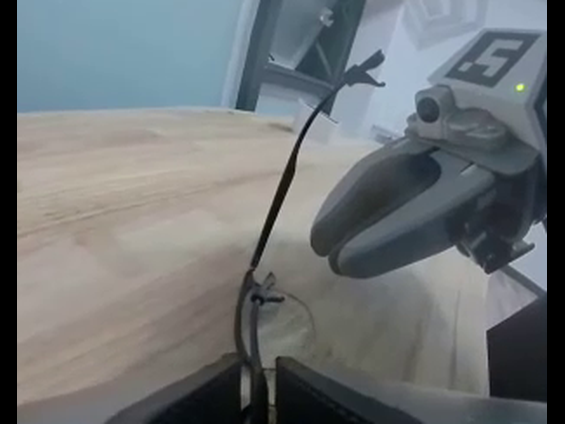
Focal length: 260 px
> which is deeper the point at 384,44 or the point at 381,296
point at 384,44
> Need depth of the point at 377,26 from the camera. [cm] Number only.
164.2
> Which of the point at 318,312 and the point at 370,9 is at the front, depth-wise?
point at 318,312
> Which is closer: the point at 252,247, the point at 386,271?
point at 386,271
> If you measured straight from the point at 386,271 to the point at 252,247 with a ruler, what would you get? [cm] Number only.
10.5
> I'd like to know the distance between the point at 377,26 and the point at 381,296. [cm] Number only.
209.4
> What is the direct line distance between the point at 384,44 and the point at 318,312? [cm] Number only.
207.4
